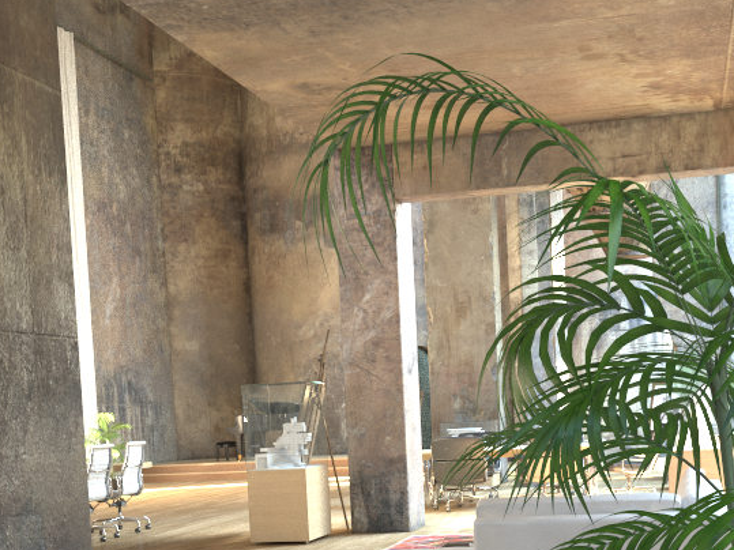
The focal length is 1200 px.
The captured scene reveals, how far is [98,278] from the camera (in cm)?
2444

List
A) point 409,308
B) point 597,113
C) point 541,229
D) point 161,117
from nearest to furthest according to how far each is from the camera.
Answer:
point 597,113
point 409,308
point 541,229
point 161,117

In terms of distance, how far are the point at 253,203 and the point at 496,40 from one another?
19.2 m

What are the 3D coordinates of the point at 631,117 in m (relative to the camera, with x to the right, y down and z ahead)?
(2.47, -1.44, 11.61)

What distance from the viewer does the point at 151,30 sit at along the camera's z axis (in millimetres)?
28222

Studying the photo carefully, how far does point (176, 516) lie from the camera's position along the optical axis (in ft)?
49.9

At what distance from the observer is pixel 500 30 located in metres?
8.85

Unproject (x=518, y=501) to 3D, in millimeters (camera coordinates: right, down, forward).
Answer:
(822, 1218, 6392)

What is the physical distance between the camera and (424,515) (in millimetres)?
12467

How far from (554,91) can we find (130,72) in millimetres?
17850

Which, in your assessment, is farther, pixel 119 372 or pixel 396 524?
pixel 119 372

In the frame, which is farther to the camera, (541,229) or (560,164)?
(541,229)

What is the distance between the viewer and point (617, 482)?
690 inches

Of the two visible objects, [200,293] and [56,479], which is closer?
[56,479]

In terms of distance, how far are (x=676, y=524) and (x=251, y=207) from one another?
87.2 feet

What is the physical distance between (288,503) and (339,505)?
4.60 m

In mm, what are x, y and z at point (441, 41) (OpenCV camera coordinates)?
(542, -1639, 9040)

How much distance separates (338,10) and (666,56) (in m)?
2.85

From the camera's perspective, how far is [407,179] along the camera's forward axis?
479 inches

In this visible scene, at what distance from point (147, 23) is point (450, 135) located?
57.5 ft

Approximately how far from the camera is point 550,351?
64.4ft

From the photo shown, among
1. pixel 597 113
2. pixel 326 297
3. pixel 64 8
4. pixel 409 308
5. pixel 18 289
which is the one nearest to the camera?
pixel 18 289

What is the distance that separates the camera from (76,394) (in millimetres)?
5594
